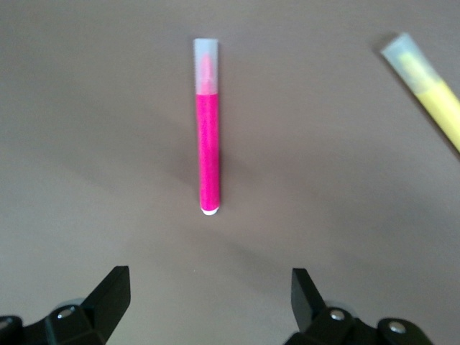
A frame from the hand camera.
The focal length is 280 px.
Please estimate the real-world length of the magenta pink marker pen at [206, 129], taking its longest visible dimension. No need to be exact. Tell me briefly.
133 millimeters end to end.

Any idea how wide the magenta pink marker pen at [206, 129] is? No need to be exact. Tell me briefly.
16 millimeters wide.

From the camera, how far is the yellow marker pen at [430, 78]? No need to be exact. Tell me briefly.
About 168 millimeters.

